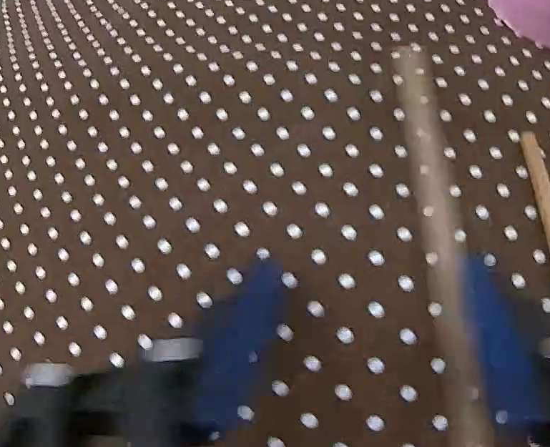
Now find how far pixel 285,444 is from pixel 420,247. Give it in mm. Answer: around 70 millimetres
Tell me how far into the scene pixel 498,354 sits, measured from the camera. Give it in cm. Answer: around 7.5 centimetres
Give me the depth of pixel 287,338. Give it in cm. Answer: around 12.2 centimetres
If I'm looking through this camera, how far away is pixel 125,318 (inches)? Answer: around 5.2 inches
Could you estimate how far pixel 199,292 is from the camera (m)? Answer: around 0.133 metres
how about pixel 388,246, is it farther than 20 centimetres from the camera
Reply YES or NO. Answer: NO
